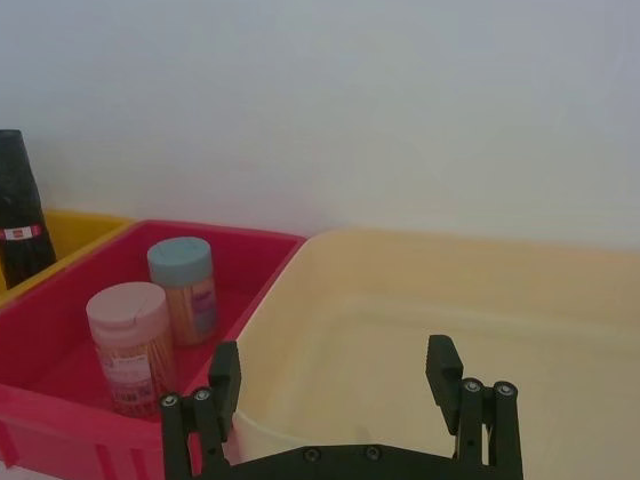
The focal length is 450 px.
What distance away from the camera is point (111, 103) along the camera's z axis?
0.424 m

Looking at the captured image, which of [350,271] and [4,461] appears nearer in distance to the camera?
[4,461]

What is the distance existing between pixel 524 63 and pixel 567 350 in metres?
0.229

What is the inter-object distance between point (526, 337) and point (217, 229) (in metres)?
0.294

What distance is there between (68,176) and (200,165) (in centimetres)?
15.0

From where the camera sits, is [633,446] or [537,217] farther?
[537,217]

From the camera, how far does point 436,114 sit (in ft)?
1.187

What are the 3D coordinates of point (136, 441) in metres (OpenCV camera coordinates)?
(-0.087, 0.095, 0.207)

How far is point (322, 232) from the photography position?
1.311ft

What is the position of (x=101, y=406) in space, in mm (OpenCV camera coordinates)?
(-155, 118, 310)

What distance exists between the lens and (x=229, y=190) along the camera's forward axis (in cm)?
43.4

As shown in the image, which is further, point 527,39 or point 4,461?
point 527,39

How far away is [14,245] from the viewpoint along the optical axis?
399 millimetres

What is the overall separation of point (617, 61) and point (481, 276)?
0.187 m

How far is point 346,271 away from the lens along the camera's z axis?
418 millimetres

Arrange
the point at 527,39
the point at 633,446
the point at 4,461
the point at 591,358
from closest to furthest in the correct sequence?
the point at 4,461 < the point at 633,446 < the point at 527,39 < the point at 591,358

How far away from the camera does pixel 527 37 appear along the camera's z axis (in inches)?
12.63

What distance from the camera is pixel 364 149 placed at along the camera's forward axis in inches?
15.34

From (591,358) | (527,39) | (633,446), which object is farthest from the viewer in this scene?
(591,358)

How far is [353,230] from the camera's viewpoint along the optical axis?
40.7 centimetres

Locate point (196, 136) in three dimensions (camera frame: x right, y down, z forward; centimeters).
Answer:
(-11.6, -9.7, 42.1)

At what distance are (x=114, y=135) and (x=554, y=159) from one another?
0.393m

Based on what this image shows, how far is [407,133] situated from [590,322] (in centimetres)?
22.6
